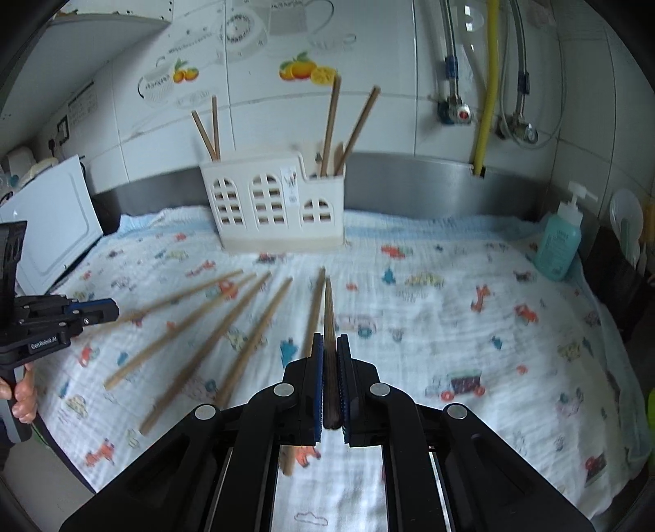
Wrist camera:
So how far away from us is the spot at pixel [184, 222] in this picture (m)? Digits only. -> 0.451
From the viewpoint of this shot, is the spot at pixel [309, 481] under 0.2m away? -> Yes
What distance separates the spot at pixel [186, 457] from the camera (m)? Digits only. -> 0.043
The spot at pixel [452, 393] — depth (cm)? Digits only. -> 18.0
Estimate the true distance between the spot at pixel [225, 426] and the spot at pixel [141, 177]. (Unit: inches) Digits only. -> 25.5
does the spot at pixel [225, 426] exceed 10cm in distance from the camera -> No
